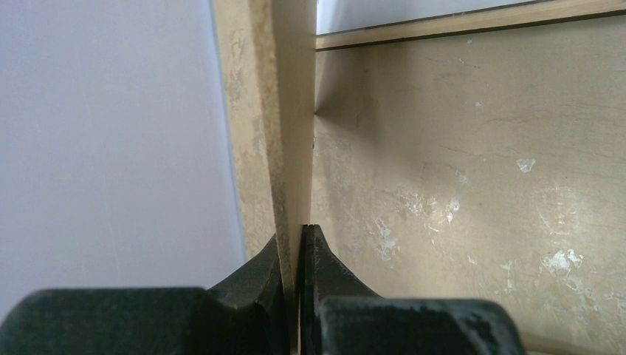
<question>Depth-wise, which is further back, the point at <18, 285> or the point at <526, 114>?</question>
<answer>The point at <18, 285>.</answer>
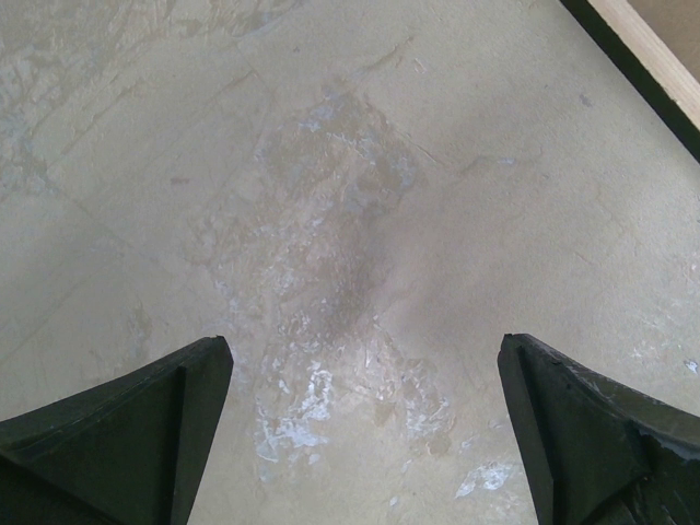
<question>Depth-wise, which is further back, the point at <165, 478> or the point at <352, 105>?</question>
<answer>The point at <352, 105>.</answer>
